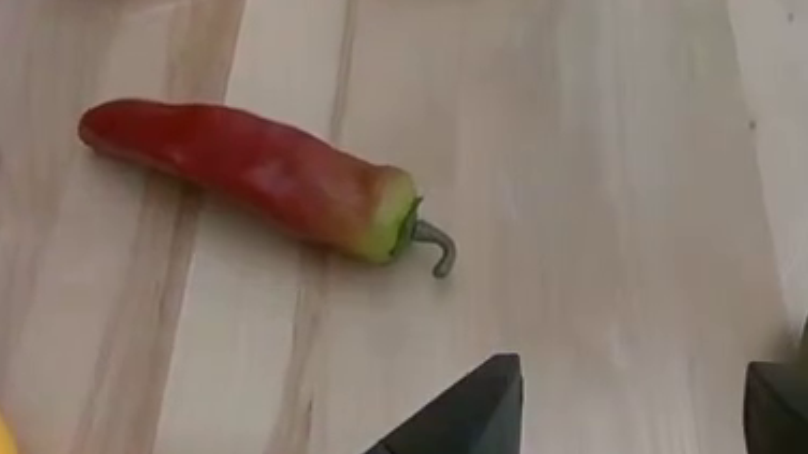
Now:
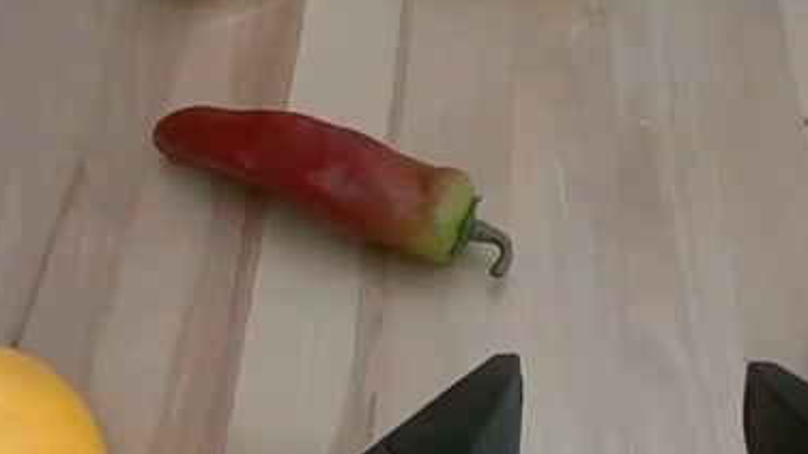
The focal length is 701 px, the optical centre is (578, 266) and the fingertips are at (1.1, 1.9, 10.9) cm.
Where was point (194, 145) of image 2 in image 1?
[123, 138]
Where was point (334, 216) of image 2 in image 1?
[271, 214]
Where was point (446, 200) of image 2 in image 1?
[387, 199]
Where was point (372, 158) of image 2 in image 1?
[312, 155]
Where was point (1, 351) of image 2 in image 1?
out of view
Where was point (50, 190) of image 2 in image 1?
out of view
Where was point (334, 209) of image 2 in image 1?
[271, 207]
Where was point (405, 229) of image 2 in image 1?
[344, 228]
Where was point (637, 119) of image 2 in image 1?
[583, 120]
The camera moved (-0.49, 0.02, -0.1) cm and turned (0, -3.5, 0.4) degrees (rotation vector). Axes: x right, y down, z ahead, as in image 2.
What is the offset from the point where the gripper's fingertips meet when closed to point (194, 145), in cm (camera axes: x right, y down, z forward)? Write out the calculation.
Match in image 1: (123, 138)
Lens distortion: small, but the point shifts too little to triangulate reliably
Depth by eye ≈ 25.1 cm
Right of the camera ≈ -13.9 cm
Down from the camera ≈ -4.4 cm
From the fingertips = (right, down, depth) − fingertips = (-13.9, -4.4, 25.1) − (1.1, 1.9, 10.9) = (-15.0, -6.3, 14.2) cm
Is that point where the fingertips would close? no
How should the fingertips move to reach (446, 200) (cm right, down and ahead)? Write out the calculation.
Match in image 1: (387, 199)
Lens distortion: small
Without the rotation = (387, 199) rotated by (0, 3.5, -0.4) degrees = (432, 201)
Parallax in x = 432 − 446 = -14 px
Pixels from centre = 432 − 578 = -146 px
Depth = (focal length × move right − pixels from centre × move ahead) ÷ parallax = (701 × (-0.49) − (-146) × (-0.1)) ÷ (-14) = (-343.49 − 14.6) ÷ (-14) = -358.09 ÷ (-14) = 25.6 cm
Right of the camera = (x − centre x) × depth ÷ focal length = (446 − 578) × 25.6 ÷ 701 = -4.8 cm
Down from the camera = (y − centre y) × depth ÷ focal length = (200 − 266) × 25.6 ÷ 701 = -2.4 cm
From the fingertips = (right, down, depth) − fingertips = (-4.8, -2.4, 25.6) − (1.1, 1.9, 10.9) = (-5.9, -4.3, 14.7) cm
Is that point where the fingertips would close? no
